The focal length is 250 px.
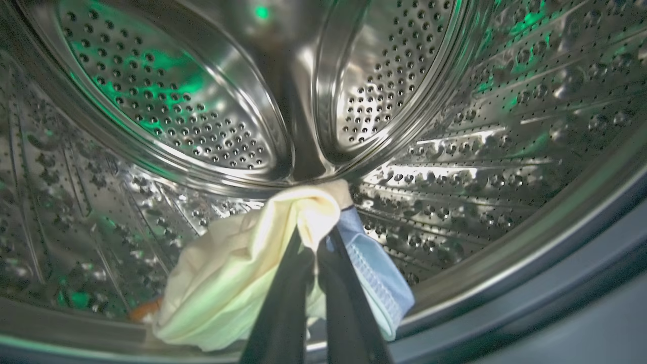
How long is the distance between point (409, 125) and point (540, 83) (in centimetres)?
15.9

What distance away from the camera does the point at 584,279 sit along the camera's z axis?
11.6 centimetres

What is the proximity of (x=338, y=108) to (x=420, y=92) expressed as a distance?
0.118m

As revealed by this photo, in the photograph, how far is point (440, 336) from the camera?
0.145 meters

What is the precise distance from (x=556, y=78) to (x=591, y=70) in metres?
0.028

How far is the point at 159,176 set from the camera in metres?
0.329

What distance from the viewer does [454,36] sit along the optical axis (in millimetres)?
308

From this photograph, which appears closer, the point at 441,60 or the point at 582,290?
the point at 582,290

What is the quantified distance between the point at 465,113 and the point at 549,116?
0.094 metres

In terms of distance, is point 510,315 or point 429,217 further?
point 429,217

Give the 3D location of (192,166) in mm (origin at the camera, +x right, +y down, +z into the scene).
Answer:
(-184, -14, 357)

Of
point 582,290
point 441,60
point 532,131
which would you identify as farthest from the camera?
point 441,60

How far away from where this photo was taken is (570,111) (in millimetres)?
209

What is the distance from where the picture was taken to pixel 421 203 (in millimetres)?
317

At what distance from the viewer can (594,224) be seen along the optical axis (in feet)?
0.386

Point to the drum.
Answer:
[166, 101]

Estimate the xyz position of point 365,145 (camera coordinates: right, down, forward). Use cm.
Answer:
(7.1, -4.8, 39.7)

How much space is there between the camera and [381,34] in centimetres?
30.6
